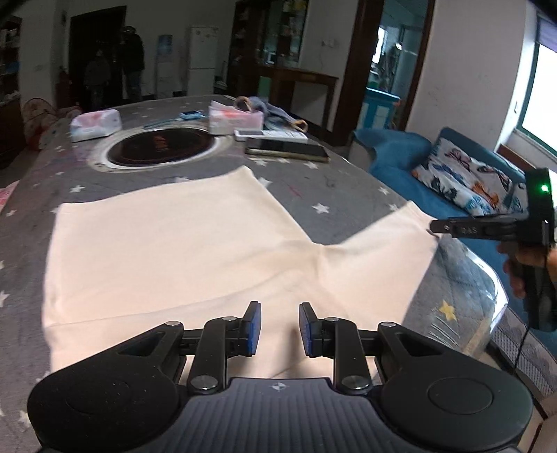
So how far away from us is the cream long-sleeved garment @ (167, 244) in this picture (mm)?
I'd say 239 mm.
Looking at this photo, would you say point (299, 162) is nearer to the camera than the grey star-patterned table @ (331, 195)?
No.
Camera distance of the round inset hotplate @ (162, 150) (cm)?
I'd estimate 44.0 cm.
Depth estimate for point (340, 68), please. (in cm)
Estimated at 214.5 cm.
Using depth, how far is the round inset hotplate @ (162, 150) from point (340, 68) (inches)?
approx 98.6 in
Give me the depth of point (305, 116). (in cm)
284.0 cm from the camera.
